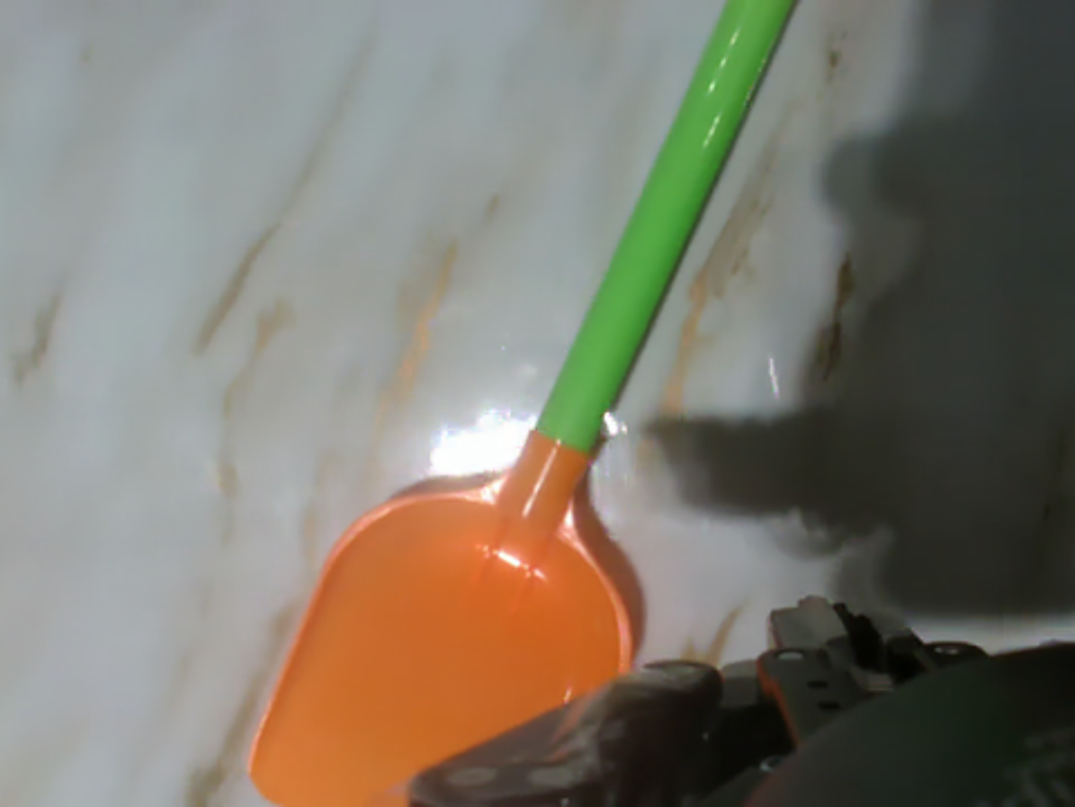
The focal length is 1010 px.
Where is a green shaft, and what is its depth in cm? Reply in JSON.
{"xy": [693, 155], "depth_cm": 31.5}
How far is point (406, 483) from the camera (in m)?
0.35
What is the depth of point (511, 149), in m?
0.34
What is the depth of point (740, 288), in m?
0.34
